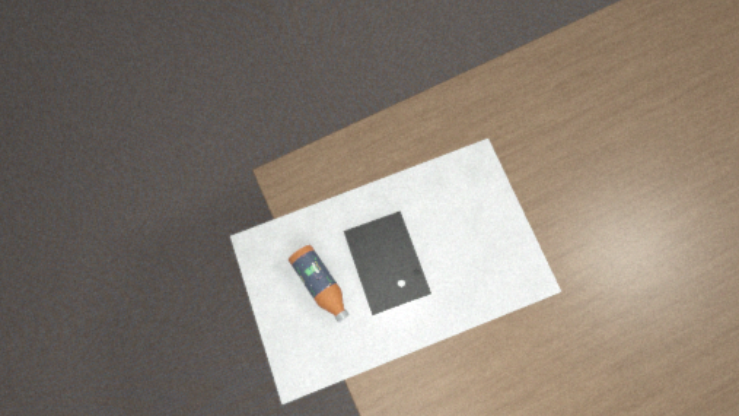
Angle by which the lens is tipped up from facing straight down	16 degrees
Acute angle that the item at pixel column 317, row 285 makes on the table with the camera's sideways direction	55 degrees
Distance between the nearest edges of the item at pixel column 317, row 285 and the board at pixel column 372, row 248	45 mm
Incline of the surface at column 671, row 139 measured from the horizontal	0 degrees
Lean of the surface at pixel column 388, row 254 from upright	90 degrees
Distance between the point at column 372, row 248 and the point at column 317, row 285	149 mm
